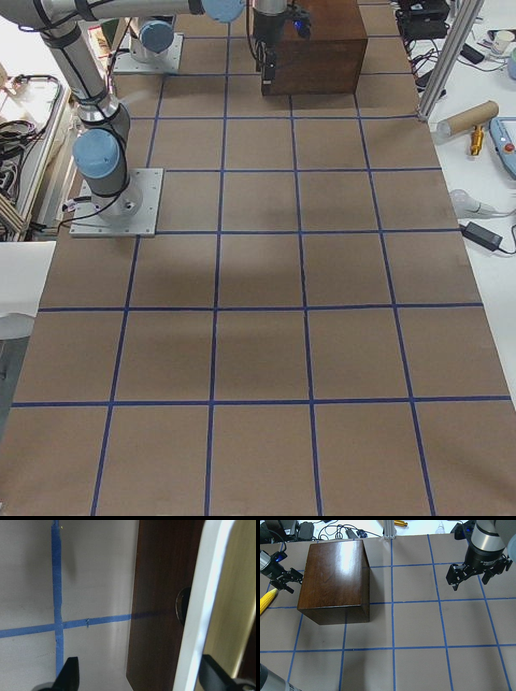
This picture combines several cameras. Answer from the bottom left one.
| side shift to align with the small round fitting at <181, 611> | 4.3 cm to the right |
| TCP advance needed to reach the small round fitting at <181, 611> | 2.9 cm |
